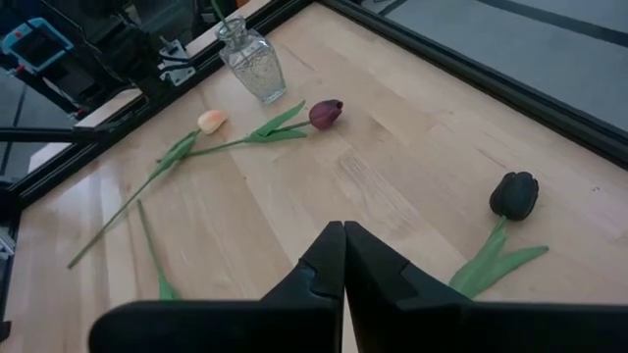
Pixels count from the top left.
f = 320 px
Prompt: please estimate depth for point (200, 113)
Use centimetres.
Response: 57.8 centimetres

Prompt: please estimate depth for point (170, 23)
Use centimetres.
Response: 273.7 centimetres

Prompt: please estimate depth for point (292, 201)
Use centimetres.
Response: 39.2 centimetres

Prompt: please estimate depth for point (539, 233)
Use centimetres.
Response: 27.5 centimetres

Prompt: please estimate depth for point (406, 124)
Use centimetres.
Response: 39.2 centimetres

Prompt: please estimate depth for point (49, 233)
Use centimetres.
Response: 54.9 centimetres

